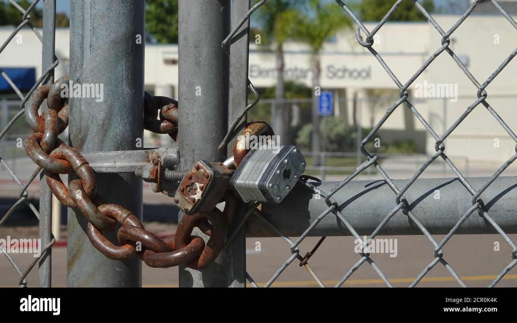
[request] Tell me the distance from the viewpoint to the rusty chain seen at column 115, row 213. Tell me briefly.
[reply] The z-distance from the camera to the rusty chain seen at column 115, row 213 is 71.1cm.
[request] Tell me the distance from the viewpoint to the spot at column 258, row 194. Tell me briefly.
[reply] The z-distance from the camera to the spot at column 258, row 194 is 68.2cm.
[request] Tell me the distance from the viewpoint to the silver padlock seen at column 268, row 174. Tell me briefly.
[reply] The z-distance from the camera to the silver padlock seen at column 268, row 174 is 68.0cm.
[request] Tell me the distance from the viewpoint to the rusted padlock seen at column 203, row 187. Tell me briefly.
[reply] The z-distance from the camera to the rusted padlock seen at column 203, row 187 is 68.3cm.
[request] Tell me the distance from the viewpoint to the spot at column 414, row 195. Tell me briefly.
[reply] The z-distance from the camera to the spot at column 414, row 195 is 69.5cm.
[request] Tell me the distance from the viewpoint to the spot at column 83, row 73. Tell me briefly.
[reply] The z-distance from the camera to the spot at column 83, row 73 is 73.6cm.
